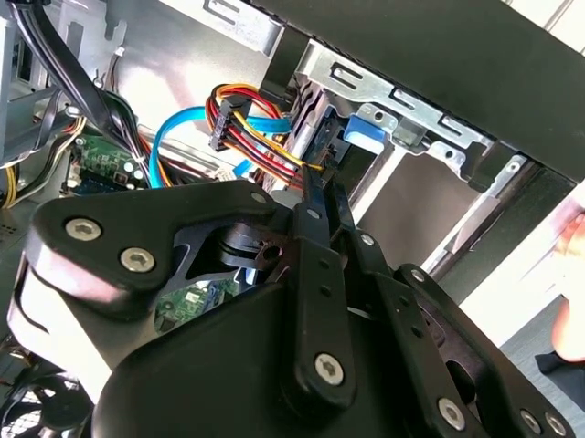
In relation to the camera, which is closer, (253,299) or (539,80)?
(253,299)

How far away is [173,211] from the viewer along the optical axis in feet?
0.290

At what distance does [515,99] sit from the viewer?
12.7 centimetres

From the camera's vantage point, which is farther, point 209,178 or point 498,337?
point 498,337

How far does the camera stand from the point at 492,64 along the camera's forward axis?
0.400ft

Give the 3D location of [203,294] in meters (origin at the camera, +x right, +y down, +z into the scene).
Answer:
(-0.093, 0.082, 0.382)

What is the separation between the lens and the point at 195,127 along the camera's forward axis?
0.307 m

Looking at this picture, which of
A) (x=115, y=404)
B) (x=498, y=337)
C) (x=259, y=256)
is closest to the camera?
(x=115, y=404)

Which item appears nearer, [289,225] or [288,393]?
[288,393]

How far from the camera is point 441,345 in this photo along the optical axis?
3.97 inches

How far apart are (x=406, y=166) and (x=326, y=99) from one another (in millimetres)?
137

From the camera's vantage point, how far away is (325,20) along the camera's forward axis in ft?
0.381

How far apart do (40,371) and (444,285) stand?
37.4 cm

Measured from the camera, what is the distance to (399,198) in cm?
26.8

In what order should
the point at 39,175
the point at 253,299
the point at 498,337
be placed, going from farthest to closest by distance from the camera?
the point at 498,337, the point at 39,175, the point at 253,299

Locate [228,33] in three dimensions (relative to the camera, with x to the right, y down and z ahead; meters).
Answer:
(-0.021, -0.062, 0.121)

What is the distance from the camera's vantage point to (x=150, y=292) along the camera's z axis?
0.068 m

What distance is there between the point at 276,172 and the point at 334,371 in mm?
103

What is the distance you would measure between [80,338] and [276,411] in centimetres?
3.8

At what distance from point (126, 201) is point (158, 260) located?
0.064 feet

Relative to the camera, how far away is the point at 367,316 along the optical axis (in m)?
0.093

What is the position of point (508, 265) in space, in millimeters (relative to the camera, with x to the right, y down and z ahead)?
(232, 53, 383)
